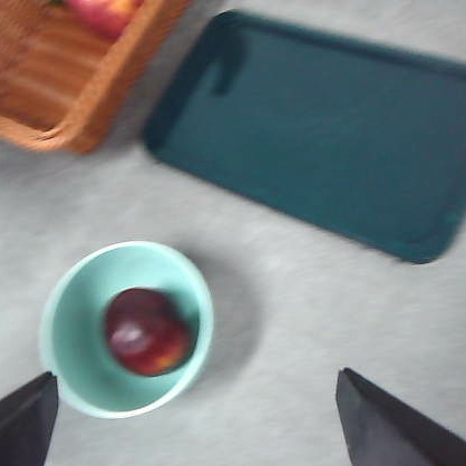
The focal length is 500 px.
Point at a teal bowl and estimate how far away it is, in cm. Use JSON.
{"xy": [95, 385], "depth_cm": 33.9}
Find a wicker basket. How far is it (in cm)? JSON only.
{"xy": [23, 71], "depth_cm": 51.4}
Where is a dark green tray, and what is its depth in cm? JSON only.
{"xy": [365, 139], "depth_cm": 38.6}
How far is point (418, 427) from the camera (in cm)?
9.1
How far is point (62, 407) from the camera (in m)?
0.390
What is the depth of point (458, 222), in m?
0.341
